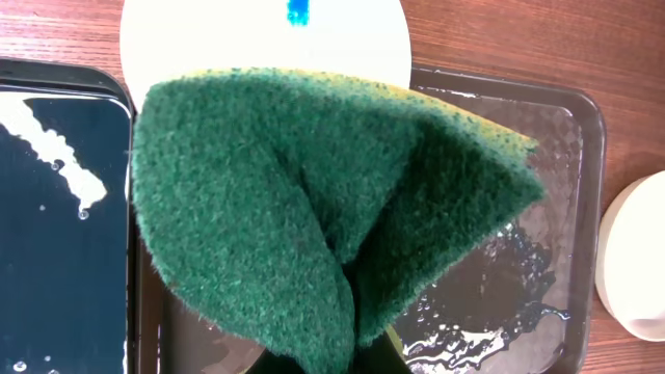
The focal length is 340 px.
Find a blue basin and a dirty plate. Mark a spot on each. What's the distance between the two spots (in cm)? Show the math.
Blue basin: at (62, 229), depth ~ 21.9 cm
Dirty plate: at (261, 43), depth ~ 22.9 cm
Gap in the image plane ~ 18.0 cm
Depth gap = 22.9 - 21.9 = 1.0 cm
Distance = sqrt(gap in the image plane**2 + depth gap**2) = sqrt(18.0**2 + 1.0**2) = 18.0 cm
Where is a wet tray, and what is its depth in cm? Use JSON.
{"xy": [551, 136], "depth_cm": 32.4}
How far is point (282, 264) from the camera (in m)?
0.07
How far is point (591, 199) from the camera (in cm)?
33.7
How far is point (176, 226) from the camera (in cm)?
6.9
